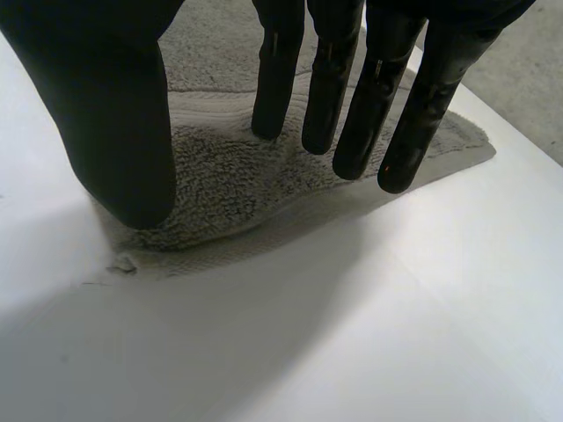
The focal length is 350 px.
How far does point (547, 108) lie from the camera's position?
1.789ft

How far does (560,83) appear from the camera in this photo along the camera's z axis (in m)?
0.528

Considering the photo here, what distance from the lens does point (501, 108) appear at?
584mm

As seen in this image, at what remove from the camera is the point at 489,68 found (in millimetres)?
581

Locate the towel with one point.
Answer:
(229,176)

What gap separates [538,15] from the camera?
524 mm

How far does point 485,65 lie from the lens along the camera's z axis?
584 millimetres

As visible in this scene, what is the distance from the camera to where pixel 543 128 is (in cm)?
55.5
